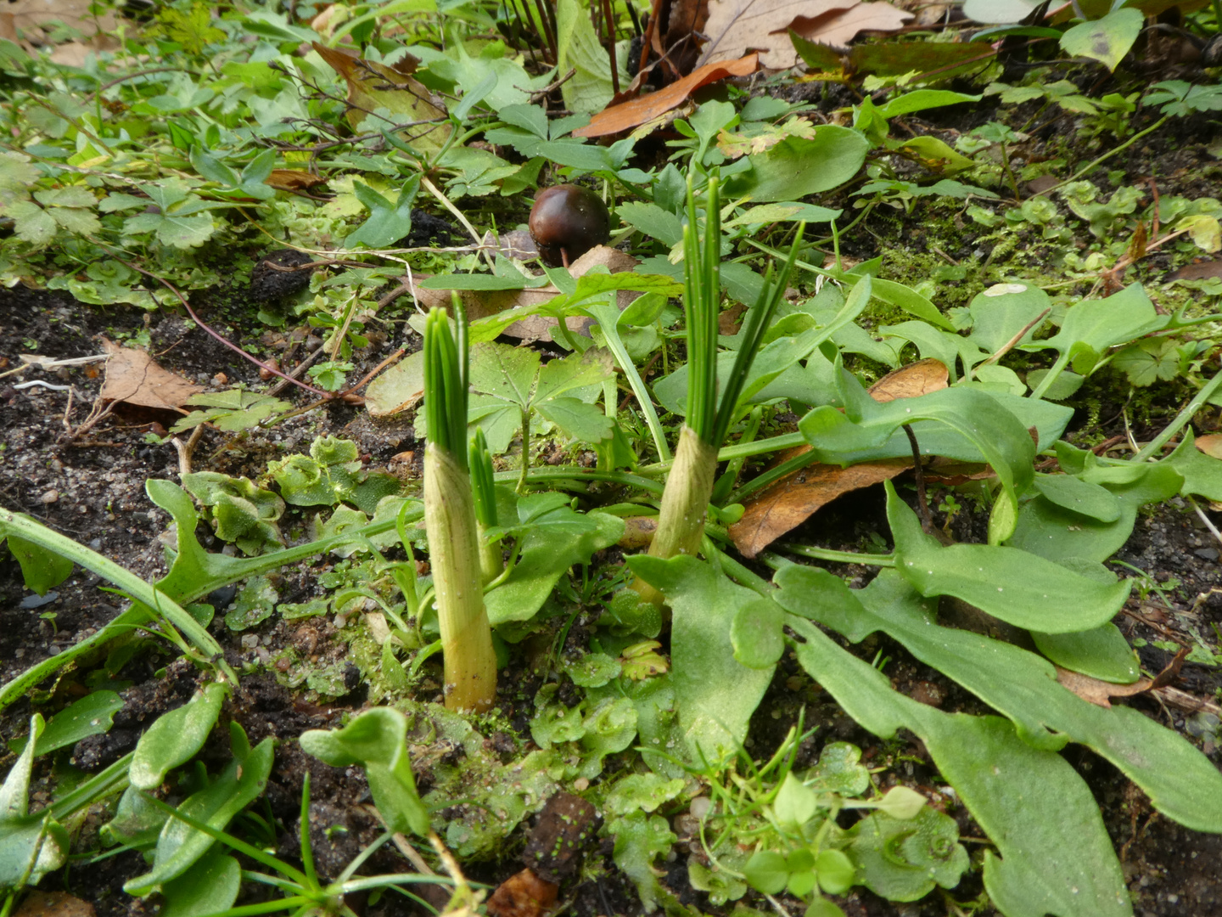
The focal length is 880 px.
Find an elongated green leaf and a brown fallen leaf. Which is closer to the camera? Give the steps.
Elongated green leaf: pixel (930, 407), depth ≈ 16.6 cm
Brown fallen leaf: pixel (830, 477), depth ≈ 19.5 cm
Comparison: 16.6 < 19.5
Closer: elongated green leaf
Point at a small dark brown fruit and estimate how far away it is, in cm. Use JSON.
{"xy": [568, 224], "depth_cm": 25.8}
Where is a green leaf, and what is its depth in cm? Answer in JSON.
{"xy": [1001, 580], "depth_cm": 16.4}
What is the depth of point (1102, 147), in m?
0.307
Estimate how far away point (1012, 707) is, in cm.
15.0
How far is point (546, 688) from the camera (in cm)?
17.2
